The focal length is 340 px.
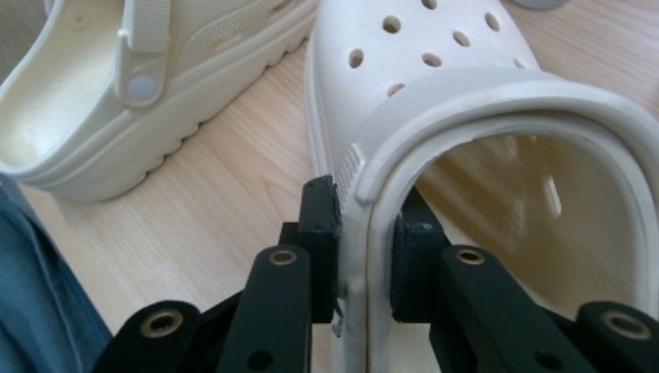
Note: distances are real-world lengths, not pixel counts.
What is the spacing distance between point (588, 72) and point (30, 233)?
355 mm

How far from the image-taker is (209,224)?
0.204 metres

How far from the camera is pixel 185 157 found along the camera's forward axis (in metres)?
0.220

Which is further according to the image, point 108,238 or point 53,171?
point 108,238

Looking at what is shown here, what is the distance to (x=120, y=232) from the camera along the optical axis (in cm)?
21.5

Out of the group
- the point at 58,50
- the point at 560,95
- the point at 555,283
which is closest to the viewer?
the point at 560,95

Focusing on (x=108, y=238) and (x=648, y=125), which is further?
(x=108, y=238)

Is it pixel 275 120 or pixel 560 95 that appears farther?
pixel 275 120

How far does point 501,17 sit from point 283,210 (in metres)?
0.139

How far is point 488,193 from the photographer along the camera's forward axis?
170mm

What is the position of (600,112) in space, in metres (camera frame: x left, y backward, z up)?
(-0.060, -0.074, 0.016)

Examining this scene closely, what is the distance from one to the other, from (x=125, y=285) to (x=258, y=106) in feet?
0.454

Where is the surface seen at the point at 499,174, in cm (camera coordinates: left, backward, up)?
(-8.3, -16.3, 0.6)

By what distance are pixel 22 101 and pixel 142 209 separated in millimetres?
92

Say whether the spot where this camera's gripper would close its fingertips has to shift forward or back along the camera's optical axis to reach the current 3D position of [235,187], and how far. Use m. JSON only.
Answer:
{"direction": "forward", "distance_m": 0.095}

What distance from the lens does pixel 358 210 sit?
8.2 centimetres

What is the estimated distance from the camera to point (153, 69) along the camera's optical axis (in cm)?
16.8

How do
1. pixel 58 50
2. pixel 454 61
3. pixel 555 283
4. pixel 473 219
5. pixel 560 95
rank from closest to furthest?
pixel 560 95 < pixel 454 61 < pixel 555 283 < pixel 473 219 < pixel 58 50

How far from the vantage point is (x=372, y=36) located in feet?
0.350

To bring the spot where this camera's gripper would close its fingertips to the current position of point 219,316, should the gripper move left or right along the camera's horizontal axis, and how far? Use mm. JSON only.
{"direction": "left", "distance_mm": 30}

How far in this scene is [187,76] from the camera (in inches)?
7.40

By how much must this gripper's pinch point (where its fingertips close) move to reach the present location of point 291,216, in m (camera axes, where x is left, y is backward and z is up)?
(0.030, -0.083, -0.009)

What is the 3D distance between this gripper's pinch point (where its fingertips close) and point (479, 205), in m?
0.091

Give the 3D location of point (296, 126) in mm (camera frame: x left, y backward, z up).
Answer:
(20, -209, 37)

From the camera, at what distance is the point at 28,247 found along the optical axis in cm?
21.9

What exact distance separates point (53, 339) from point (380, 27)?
0.789ft

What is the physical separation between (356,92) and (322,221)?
0.136 feet
